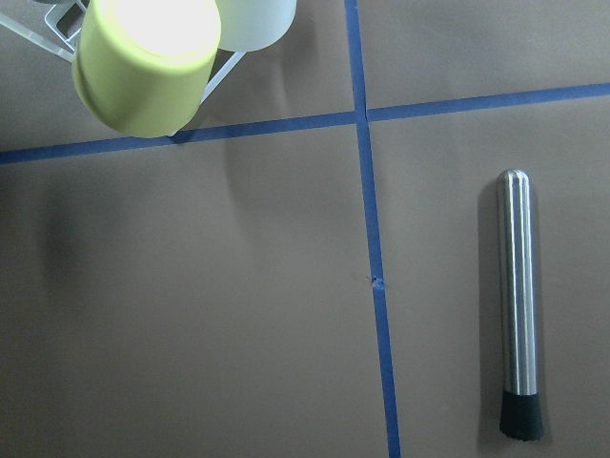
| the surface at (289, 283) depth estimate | 36.1 cm. |
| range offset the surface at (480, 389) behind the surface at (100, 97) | 12.9 cm. |
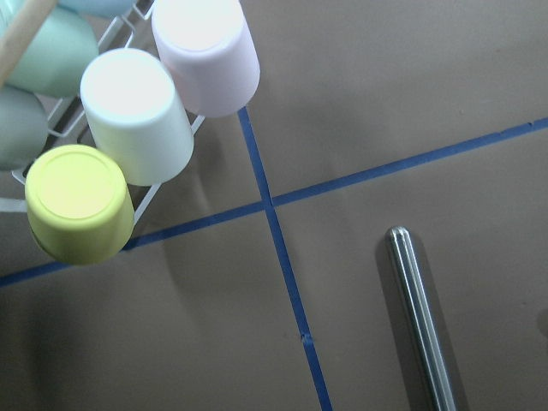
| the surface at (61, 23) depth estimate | 29.7 cm. |
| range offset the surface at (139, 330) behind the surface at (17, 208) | 7.2 cm. |
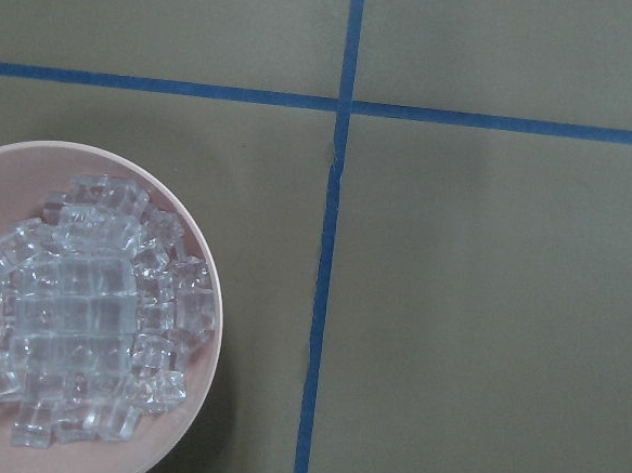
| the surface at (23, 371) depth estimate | 31.3 cm. |
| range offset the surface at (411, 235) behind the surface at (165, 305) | 5.0 cm. |
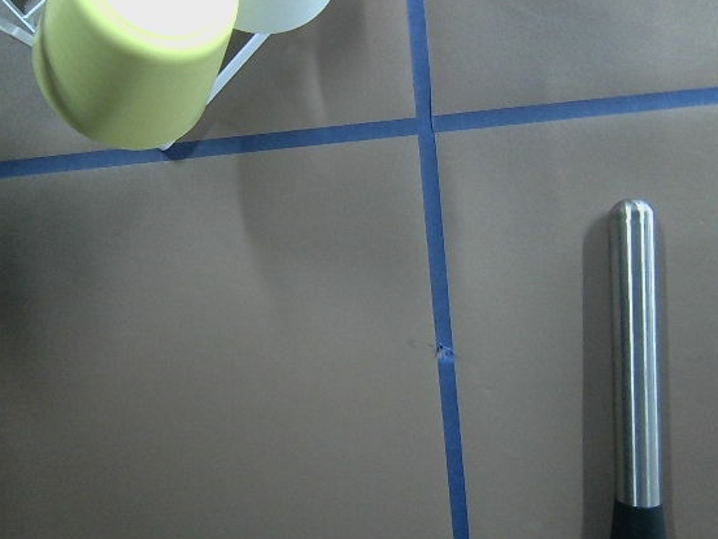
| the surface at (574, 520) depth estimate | 36.4 cm. |
